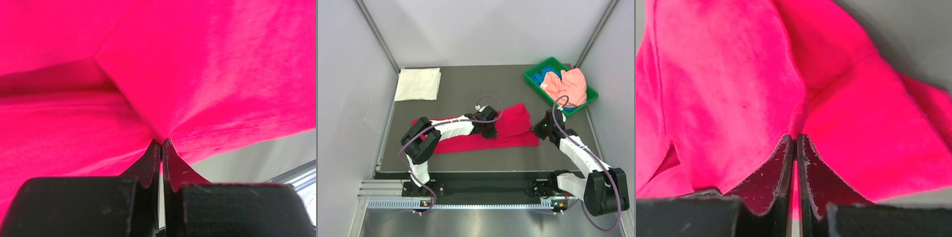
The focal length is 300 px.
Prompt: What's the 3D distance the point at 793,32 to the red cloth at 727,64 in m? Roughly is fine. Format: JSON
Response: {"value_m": 0.07}

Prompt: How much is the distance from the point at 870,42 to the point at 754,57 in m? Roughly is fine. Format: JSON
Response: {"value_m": 0.08}

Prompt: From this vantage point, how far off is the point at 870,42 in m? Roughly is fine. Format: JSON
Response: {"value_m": 0.17}

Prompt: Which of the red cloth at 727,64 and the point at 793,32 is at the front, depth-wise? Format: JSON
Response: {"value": "point at 793,32"}

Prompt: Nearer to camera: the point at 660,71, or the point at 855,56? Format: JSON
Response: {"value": "point at 855,56"}

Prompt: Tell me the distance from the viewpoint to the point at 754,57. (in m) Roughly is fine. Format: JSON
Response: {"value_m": 0.21}

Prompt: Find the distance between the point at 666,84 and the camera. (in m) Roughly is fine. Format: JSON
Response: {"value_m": 0.28}

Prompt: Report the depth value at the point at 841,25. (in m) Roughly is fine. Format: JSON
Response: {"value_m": 0.17}

